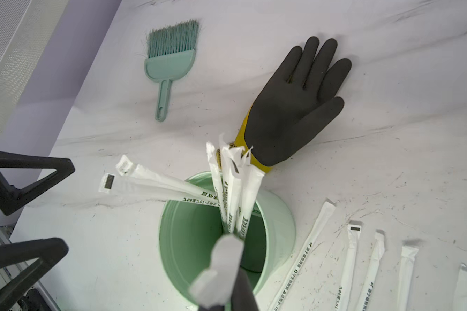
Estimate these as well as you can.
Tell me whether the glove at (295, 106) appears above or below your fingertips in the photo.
above
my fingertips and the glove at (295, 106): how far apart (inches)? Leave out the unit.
11.1
